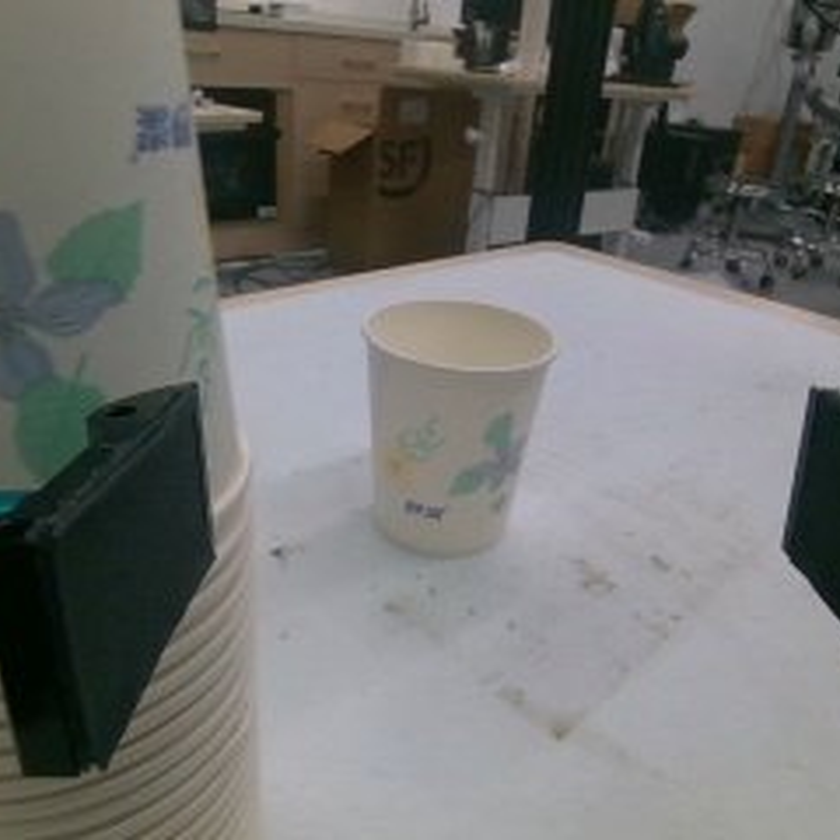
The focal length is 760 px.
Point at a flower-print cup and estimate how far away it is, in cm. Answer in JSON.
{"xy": [421, 421], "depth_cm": 25.5}
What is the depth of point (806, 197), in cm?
416.6
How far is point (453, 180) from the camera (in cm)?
281.8
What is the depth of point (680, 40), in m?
3.833
